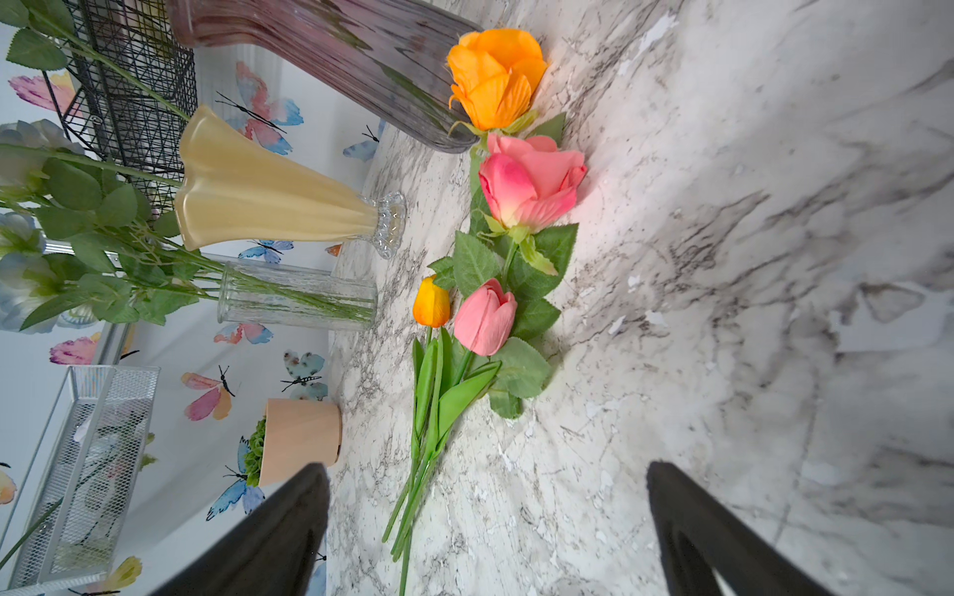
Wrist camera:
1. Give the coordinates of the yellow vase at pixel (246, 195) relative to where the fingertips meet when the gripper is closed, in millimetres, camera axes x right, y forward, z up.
(-242, 249, 147)
